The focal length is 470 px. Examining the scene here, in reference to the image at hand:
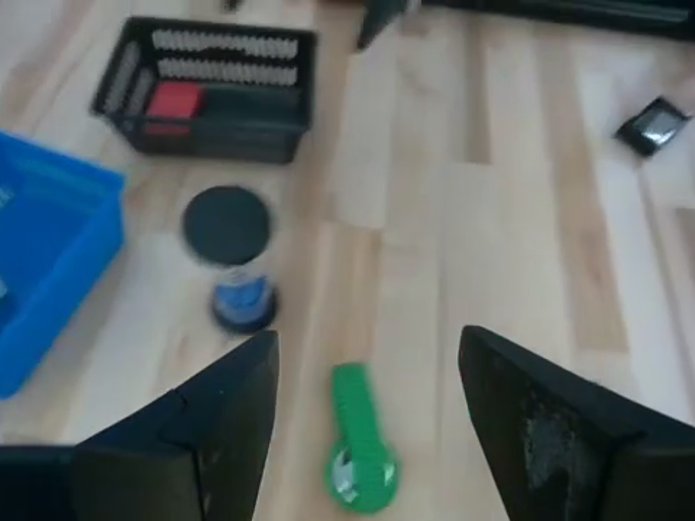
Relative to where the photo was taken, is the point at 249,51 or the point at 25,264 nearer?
the point at 25,264

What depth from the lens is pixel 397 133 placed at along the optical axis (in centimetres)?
40.5

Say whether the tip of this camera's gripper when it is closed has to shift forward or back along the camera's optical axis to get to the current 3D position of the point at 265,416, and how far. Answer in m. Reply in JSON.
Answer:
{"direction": "back", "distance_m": 0.020}

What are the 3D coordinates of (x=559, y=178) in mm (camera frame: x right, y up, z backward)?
(177, 68, -396)

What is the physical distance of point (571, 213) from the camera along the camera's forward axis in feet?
1.244

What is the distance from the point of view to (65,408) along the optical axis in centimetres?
27.0

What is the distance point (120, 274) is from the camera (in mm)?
316

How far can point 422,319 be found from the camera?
322 millimetres

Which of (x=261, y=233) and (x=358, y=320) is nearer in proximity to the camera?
(x=261, y=233)

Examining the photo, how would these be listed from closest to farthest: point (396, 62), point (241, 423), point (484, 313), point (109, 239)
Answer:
point (241, 423) < point (109, 239) < point (484, 313) < point (396, 62)

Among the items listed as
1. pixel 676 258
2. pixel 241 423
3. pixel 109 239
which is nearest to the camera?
pixel 241 423

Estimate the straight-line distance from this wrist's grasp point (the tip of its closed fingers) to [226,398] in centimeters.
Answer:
4.7

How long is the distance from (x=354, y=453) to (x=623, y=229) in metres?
0.283

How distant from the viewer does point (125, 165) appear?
0.361 metres

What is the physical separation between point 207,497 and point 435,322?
0.896 feet

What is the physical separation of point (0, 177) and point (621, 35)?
59.3cm

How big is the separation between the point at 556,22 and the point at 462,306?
364 mm

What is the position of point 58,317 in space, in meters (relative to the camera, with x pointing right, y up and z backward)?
(-0.178, -0.035, -0.280)

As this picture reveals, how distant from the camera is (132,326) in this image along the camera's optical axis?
0.981 feet

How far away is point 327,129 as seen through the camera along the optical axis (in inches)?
15.72

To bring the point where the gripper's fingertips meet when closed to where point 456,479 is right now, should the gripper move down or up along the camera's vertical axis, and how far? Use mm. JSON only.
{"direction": "down", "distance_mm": 108}

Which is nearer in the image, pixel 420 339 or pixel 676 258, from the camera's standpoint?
pixel 420 339

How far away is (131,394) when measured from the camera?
0.912ft

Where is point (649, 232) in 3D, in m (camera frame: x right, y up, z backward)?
(0.239, 0.022, -0.378)

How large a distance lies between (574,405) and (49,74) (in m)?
0.482

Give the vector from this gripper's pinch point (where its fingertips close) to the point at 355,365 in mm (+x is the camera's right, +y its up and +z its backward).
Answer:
(-2, -40, -159)

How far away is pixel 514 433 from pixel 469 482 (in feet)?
0.723
